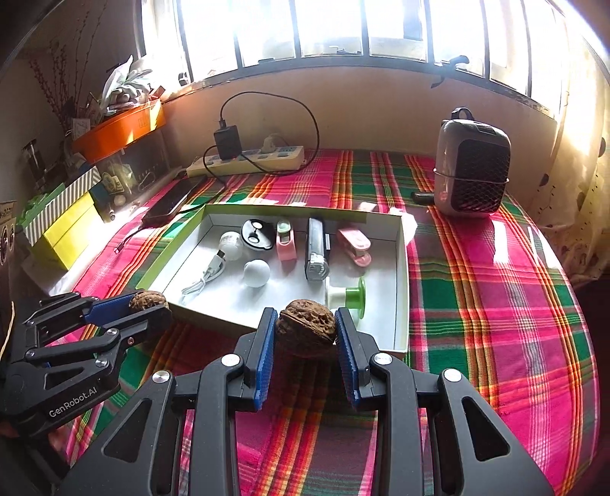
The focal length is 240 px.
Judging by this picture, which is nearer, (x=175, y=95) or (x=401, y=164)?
(x=401, y=164)

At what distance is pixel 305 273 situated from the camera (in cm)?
22.9

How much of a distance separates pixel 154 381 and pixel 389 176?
1.355 feet

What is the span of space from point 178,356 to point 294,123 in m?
0.49

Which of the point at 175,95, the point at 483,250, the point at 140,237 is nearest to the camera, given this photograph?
the point at 483,250

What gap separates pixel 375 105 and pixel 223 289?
17.81 inches

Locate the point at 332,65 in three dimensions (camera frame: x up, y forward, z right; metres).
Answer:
(0.388, 0.359, 0.060)

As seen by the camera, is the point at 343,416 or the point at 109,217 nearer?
the point at 343,416

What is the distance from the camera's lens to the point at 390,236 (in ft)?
0.80

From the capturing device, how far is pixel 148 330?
4.72 inches

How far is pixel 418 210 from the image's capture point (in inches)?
11.53

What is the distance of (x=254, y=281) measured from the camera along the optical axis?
211mm

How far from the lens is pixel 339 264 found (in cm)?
23.2

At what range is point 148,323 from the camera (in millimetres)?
123

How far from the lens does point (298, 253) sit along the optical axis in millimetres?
249

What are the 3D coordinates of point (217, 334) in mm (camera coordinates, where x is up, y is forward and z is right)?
(-69, 187, -75)

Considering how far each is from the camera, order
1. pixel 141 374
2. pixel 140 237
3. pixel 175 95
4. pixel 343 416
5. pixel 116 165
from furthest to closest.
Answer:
1. pixel 175 95
2. pixel 116 165
3. pixel 140 237
4. pixel 141 374
5. pixel 343 416

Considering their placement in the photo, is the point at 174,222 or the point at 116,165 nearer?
the point at 174,222

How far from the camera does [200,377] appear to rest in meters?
0.07

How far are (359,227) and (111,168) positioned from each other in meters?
0.58

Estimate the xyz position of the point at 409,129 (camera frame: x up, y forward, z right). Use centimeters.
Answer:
(27.3, 41.6, 23.0)

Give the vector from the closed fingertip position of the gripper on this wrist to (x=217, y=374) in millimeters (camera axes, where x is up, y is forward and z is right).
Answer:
(-4, -59, -31)

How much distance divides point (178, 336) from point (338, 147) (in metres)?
0.48

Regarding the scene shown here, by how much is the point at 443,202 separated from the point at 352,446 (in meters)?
0.29

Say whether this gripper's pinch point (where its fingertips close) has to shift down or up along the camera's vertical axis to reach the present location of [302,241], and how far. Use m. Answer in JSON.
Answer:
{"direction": "up", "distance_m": 0.052}

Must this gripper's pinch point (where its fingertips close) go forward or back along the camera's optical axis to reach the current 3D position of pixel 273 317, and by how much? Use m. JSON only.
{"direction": "back", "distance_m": 0.019}

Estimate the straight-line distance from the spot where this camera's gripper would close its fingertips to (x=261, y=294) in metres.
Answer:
0.10
